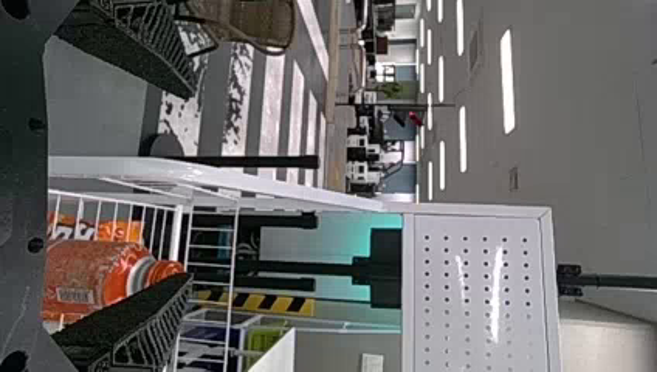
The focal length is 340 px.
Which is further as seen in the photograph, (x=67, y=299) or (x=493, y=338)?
(x=493, y=338)

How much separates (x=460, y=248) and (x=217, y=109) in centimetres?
236.9

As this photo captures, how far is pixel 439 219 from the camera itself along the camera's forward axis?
45.3 cm

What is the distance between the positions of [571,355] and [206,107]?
2.674m

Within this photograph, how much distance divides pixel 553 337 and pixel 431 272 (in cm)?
16.2

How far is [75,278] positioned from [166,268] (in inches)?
2.73

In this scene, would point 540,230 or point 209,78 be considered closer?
point 540,230

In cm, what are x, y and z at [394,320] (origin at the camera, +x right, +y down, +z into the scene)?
(39.6, 81.7, 201.8)

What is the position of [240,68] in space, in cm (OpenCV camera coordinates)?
(-75.6, -99.7, 288.3)

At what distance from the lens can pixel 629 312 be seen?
76.95 inches

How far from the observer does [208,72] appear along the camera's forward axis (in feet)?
7.721

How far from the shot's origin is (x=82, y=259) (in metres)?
0.283

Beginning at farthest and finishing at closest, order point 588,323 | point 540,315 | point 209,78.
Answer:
1. point 209,78
2. point 588,323
3. point 540,315

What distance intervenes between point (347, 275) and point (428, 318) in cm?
92.9

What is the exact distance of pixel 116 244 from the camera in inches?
11.93

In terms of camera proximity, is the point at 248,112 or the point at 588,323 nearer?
the point at 588,323

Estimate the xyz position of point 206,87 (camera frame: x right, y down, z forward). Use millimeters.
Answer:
(-852, -679, 2340)

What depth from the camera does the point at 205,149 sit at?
2335 mm

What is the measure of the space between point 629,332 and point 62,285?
2.479 m

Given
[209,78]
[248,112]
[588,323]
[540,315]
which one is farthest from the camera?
[248,112]

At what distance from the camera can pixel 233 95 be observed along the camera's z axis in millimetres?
2756

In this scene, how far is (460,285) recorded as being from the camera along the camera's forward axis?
1.430ft

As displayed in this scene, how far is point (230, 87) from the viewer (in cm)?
269.3
